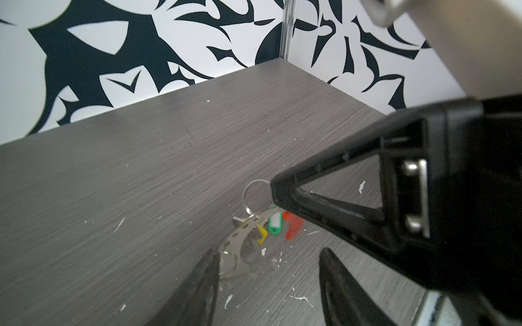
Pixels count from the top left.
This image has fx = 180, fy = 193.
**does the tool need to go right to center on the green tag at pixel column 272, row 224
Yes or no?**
yes

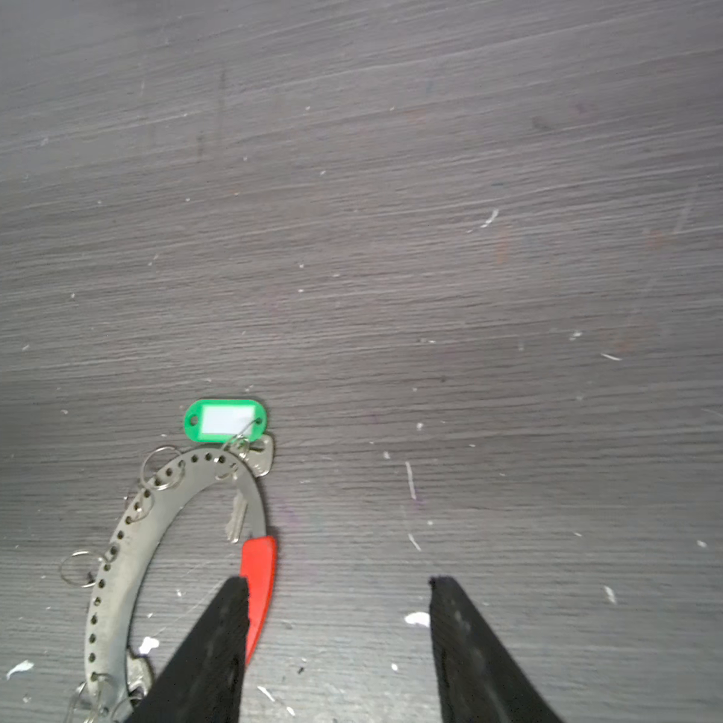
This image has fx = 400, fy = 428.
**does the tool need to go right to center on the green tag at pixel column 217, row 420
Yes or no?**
no

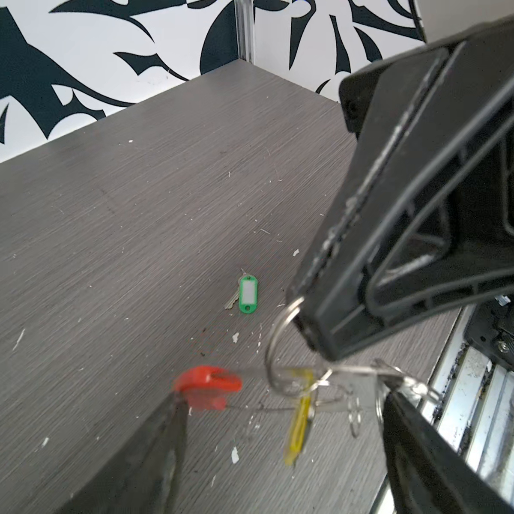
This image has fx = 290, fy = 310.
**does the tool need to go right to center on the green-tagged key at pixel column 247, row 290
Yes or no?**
no

